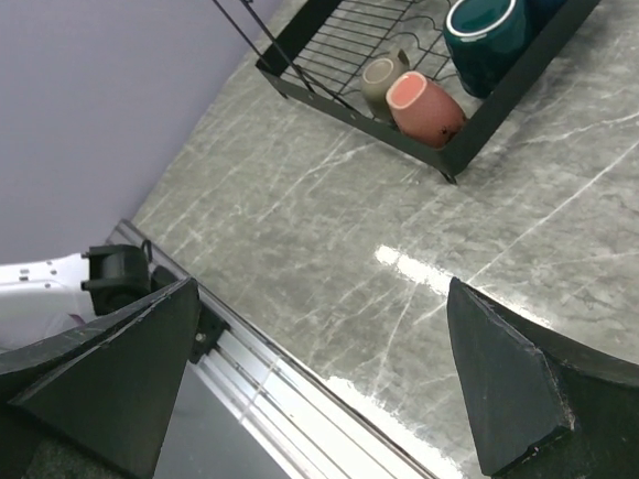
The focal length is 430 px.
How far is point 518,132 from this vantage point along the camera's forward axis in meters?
0.48

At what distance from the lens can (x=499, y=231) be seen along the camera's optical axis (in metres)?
0.44

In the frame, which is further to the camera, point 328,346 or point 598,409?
point 328,346

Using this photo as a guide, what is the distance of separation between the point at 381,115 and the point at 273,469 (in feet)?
1.43

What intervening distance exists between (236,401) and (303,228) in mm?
235

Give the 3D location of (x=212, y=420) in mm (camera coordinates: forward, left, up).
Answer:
(538, 133, -223)

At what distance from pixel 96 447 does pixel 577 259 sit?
1.368ft

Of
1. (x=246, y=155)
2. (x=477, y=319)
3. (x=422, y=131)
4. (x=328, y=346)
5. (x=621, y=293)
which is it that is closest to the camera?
(x=477, y=319)

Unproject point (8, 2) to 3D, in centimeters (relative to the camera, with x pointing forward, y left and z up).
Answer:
(62.3, 44.1, 33.6)

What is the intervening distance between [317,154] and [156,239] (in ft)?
1.09

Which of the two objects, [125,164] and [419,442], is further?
[125,164]

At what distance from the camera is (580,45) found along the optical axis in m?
0.48

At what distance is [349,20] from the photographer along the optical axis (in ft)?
2.36

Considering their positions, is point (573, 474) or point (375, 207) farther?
point (375, 207)

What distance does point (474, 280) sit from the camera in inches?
17.18

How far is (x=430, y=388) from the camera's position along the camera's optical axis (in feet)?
1.36

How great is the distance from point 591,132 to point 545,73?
10.2 cm

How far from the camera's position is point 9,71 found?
2.132ft

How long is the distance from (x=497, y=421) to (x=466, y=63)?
0.44 m

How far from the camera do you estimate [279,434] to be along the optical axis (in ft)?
1.58

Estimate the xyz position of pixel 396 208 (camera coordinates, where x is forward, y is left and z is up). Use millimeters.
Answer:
(523, -93, 38)

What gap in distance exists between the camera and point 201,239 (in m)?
0.70

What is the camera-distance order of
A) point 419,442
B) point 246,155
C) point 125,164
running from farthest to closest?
point 125,164, point 246,155, point 419,442
